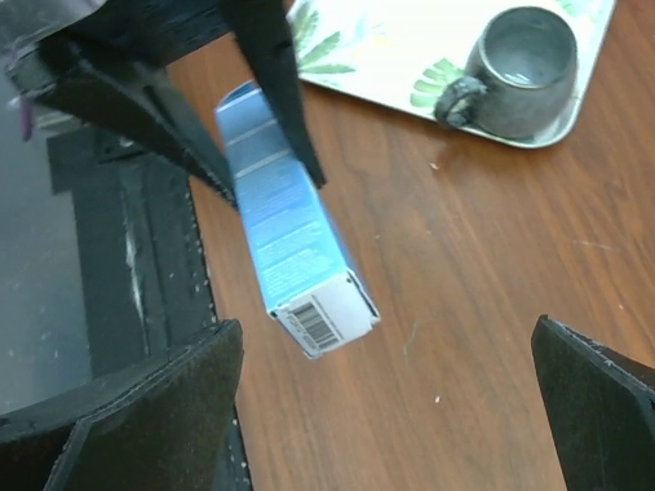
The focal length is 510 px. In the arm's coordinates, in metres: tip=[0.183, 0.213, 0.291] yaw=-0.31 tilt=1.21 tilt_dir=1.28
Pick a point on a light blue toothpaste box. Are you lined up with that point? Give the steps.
Light blue toothpaste box: pixel (313, 291)
Spot straight below the gripper: (406, 401)
Offset right in the picture ≈ -0.027 m
Offset up in the picture ≈ 0.019 m
Picture right, in the arm's axes = (cos(yaw), sin(yaw)) = (cos(-0.31), sin(-0.31)) = (0.952, -0.305)
Picture up, in the arm's axes = (-sin(yaw), cos(yaw)) = (0.305, 0.952)
Move = offset right × picture right + offset up × picture up = -0.027 × (0.952, -0.305) + 0.019 × (0.305, 0.952) = (-0.020, 0.026) m
Target = tip + move = (0.183, 0.213) + (-0.020, 0.026) = (0.163, 0.239) m
Distance to move = √((-0.020)² + 0.026²) = 0.033 m
Lined up (within 0.02 m)? 0.033 ≥ 0.02, so no
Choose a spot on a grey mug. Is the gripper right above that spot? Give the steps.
Grey mug: pixel (514, 89)
Spot straight below the gripper: (406, 401)
Offset right in the picture ≈ 0.090 m
Offset up in the picture ≈ 0.233 m
Picture right, in the arm's axes = (cos(yaw), sin(yaw)) = (cos(-0.31), sin(-0.31)) = (0.952, -0.305)
Picture up, in the arm's axes = (-sin(yaw), cos(yaw)) = (0.305, 0.952)
Move = offset right × picture right + offset up × picture up = 0.090 × (0.952, -0.305) + 0.233 × (0.305, 0.952) = (0.157, 0.194) m
Target = tip + move = (0.183, 0.213) + (0.157, 0.194) = (0.340, 0.407) m
Distance to move = √(0.157² + 0.194²) = 0.250 m
Lined up (within 0.02 m)? 0.250 ≥ 0.02, so no
